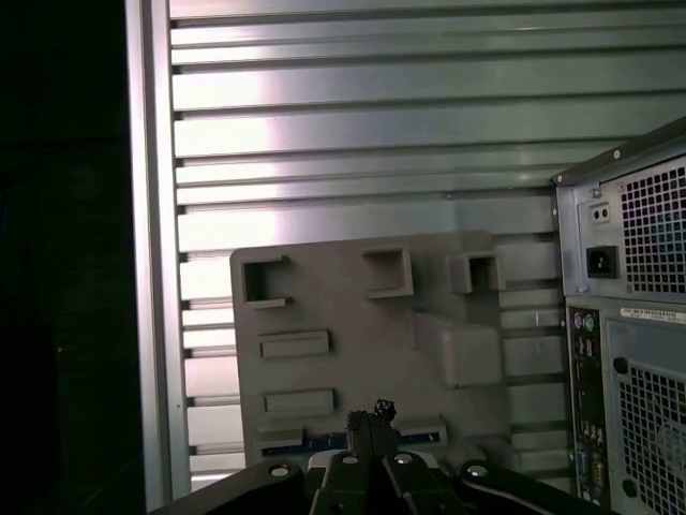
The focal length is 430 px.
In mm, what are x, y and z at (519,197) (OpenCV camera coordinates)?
(149, -54, 357)

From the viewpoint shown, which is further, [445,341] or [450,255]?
[450,255]

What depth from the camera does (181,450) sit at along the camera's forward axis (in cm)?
34.4

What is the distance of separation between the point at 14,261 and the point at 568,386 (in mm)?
1334

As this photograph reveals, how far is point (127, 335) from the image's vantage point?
1129 mm

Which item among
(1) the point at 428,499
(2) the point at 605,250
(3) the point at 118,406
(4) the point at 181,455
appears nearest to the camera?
(1) the point at 428,499

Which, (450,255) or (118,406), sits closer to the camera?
(450,255)

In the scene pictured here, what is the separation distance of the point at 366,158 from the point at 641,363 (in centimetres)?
24.4

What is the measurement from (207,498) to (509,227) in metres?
0.323

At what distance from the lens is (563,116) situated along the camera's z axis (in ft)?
1.182

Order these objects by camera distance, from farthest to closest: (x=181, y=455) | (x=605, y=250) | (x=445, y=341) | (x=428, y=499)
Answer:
(x=181, y=455) > (x=605, y=250) > (x=445, y=341) > (x=428, y=499)

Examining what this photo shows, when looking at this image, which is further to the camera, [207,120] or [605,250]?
[207,120]

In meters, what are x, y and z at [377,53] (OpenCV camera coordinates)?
(0.029, -0.178, 0.359)

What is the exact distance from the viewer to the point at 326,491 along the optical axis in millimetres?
95

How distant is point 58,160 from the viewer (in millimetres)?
1135

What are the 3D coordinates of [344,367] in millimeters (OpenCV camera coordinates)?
(1, 85, 342)

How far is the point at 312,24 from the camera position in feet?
1.175

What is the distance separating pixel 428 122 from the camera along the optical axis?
0.358 meters

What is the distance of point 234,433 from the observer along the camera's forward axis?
13.56 inches

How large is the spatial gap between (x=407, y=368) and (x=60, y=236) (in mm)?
1147

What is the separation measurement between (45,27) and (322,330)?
1.322 m

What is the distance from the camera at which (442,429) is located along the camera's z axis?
32.0 cm

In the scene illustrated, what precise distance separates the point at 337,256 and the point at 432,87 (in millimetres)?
166
